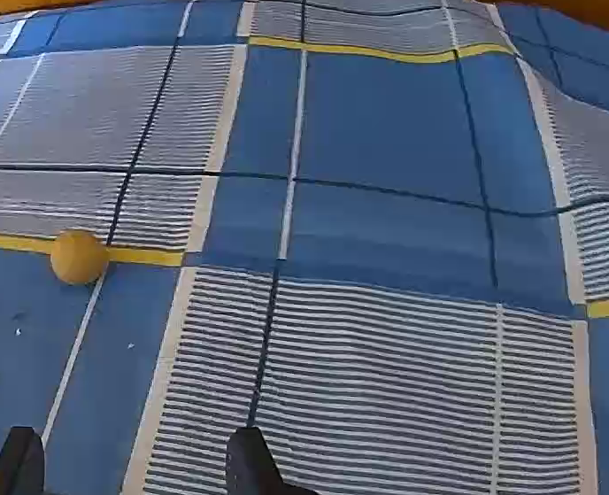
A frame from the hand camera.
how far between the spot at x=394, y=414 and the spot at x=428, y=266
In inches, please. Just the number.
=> 2.6
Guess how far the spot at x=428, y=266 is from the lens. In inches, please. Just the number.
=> 9.0
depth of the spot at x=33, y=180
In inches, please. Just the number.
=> 10.0
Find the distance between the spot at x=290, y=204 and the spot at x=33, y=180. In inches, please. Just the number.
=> 5.2
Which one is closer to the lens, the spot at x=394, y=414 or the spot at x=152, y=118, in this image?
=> spot at x=394, y=414
